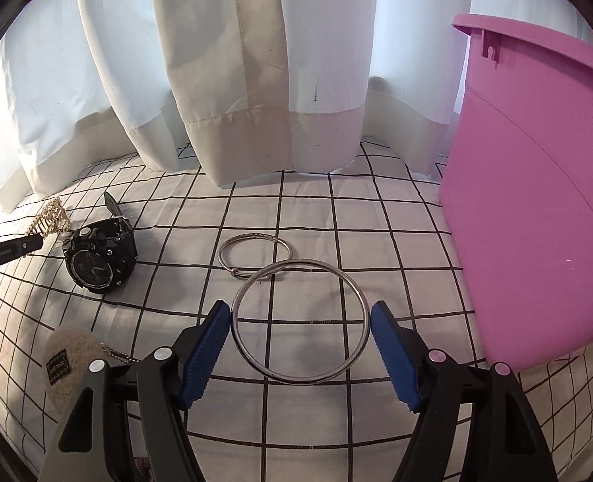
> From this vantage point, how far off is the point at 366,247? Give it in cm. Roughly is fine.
18 centimeters
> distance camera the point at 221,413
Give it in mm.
108 millimeters
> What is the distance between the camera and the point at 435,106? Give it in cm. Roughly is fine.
19 centimeters
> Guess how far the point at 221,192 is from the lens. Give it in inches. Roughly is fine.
9 inches
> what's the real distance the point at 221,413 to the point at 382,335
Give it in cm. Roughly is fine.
10 centimeters
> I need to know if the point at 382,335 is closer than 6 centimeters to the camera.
no
